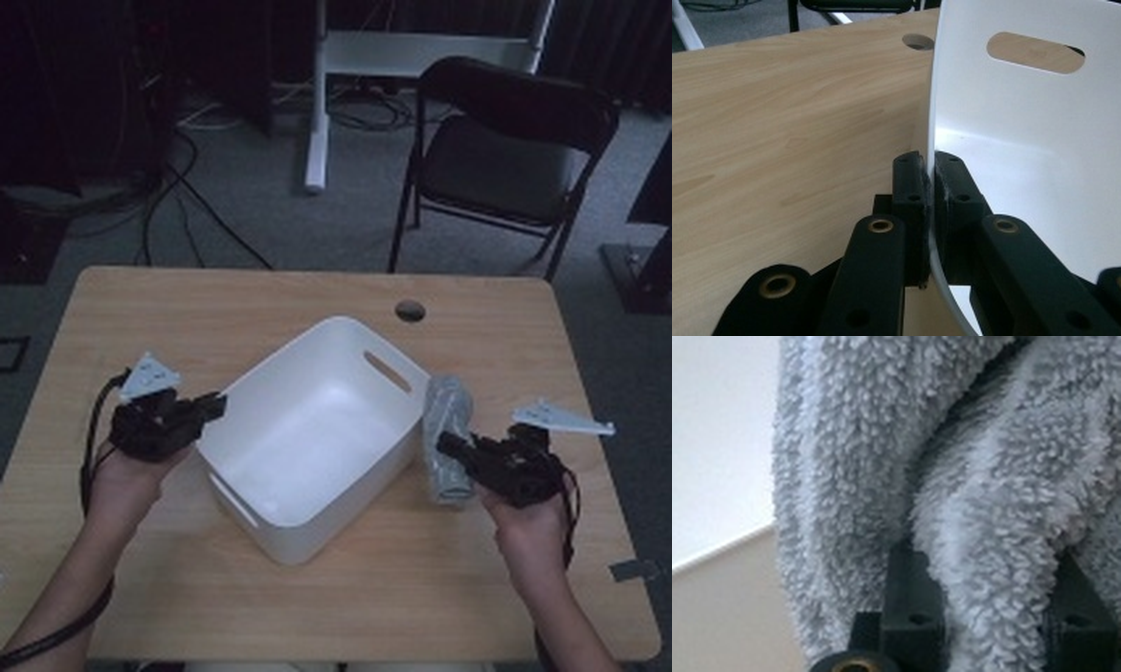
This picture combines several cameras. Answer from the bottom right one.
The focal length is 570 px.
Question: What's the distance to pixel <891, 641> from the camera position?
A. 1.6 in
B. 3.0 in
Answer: B.

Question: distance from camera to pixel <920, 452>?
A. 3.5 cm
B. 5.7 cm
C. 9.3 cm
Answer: C.

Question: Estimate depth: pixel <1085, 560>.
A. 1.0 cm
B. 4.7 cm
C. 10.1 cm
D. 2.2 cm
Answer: C.

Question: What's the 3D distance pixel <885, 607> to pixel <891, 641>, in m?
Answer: 0.006 m

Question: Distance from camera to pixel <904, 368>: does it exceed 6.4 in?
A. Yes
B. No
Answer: B.

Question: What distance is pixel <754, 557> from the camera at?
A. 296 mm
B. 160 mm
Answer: B.

